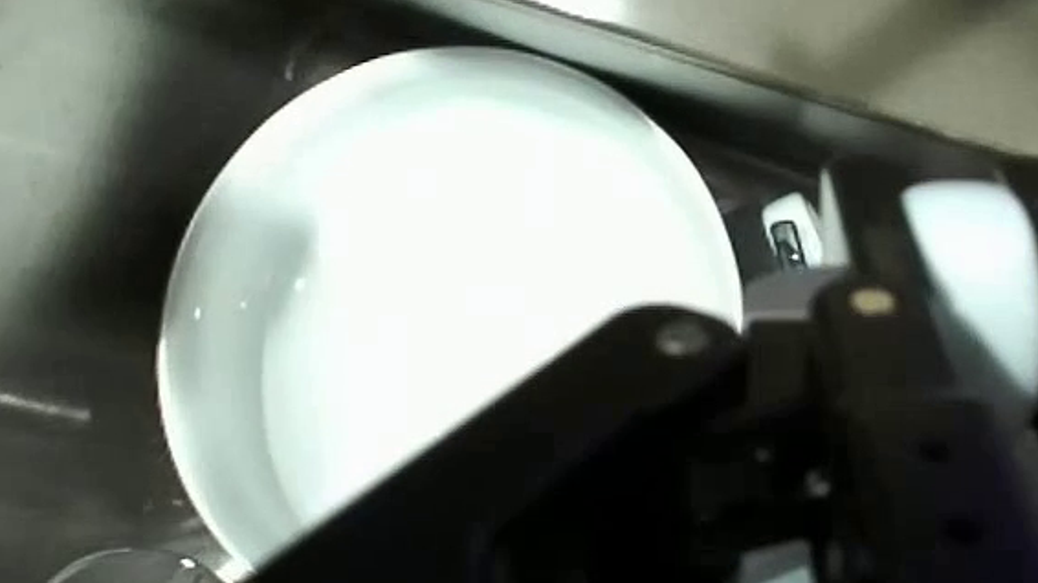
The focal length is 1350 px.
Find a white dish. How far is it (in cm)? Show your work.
Pixel: (459, 204)
Edge pixels: (159, 390), (664, 132)
Span in pixels = √((664 − 159)² + (390 − 132)²) = 567 px
True span ≈ 15.5 cm
Distance = focal length × true span ÷ span in pixels = 1350 × 15.5 ÷ 567 = 36.9 cm
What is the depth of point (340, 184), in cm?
38.0
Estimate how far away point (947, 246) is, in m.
0.147
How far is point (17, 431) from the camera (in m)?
0.370
